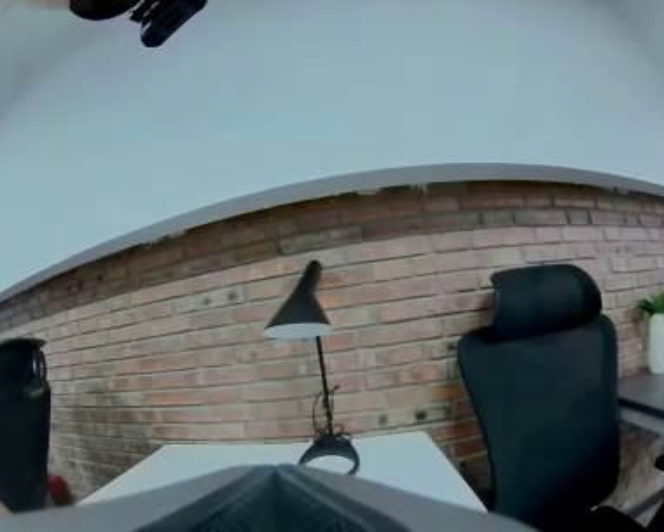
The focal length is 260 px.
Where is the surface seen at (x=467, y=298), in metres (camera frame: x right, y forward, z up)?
(0.395, 0.757, -0.080)

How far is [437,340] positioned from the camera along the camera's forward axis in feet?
2.388

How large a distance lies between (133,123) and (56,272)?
63.0 cm

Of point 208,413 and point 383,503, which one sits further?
point 208,413

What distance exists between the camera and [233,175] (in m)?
0.681

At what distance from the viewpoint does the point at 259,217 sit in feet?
2.637

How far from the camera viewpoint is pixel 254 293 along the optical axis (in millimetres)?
751

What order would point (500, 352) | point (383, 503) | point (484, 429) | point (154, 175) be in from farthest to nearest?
point (154, 175) > point (500, 352) > point (484, 429) > point (383, 503)

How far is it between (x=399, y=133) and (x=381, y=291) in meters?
0.424

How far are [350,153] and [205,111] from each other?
0.466 meters

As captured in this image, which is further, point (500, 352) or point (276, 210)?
point (276, 210)

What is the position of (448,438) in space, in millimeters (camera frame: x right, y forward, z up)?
(367, 661, -477)

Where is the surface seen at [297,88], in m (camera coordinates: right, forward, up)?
(-0.078, 0.748, 0.529)

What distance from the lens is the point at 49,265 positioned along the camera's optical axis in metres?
0.631

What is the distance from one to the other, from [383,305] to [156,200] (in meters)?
0.719

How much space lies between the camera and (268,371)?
69.8 cm

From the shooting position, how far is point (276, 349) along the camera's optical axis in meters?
0.714

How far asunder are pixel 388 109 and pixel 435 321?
0.595 m

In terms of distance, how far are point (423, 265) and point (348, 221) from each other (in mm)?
248

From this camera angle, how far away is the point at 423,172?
0.721 metres

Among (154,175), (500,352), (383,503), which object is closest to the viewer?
(383,503)

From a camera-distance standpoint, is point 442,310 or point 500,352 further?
point 442,310

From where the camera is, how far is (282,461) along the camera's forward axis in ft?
1.764
